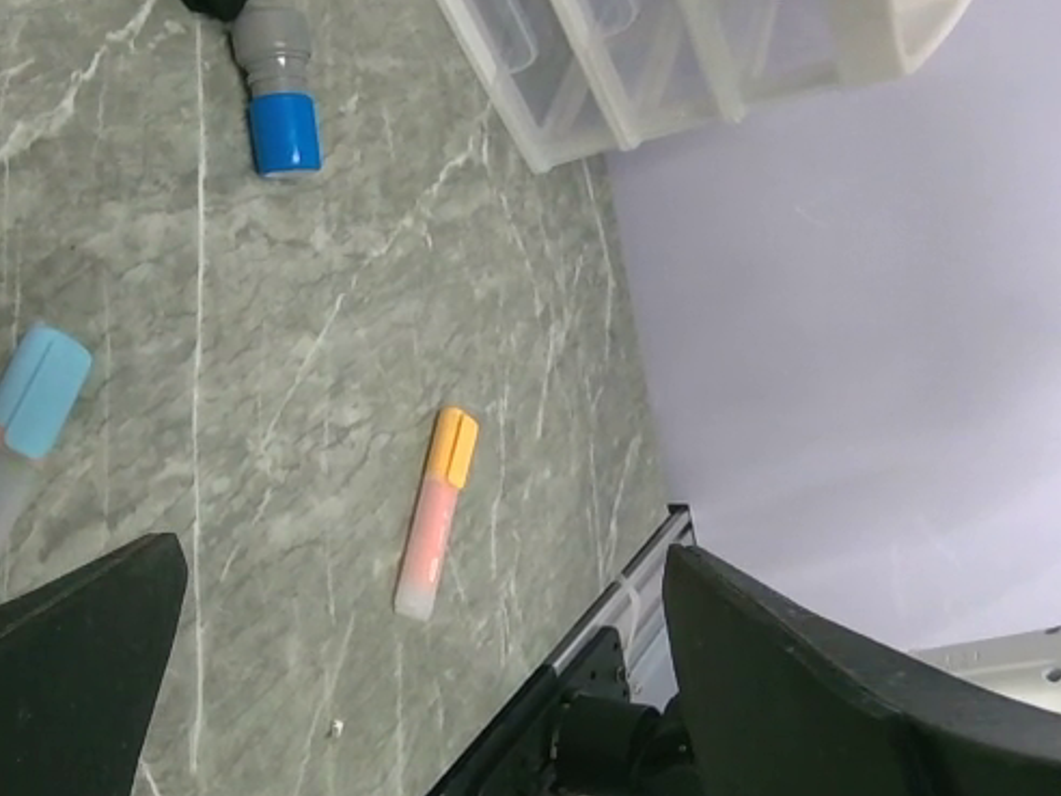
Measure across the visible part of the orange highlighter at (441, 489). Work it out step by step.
True size ~ 11.8 cm
Opposite edges: (412, 618), (460, 408)
Size in pixels = sqrt((460 - 412)**2 + (618 - 408)**2) = 215 px
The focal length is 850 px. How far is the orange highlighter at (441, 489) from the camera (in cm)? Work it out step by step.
Depth = focal length * true size / size in pixels = 850 * 11.8 / 215 = 46.7 cm
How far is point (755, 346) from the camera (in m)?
0.69
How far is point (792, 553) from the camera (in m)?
0.74
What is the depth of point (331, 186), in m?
0.41
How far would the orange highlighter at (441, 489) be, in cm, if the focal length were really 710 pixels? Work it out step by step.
Depth = focal length * true size / size in pixels = 710 * 11.8 / 215 = 39.0 cm
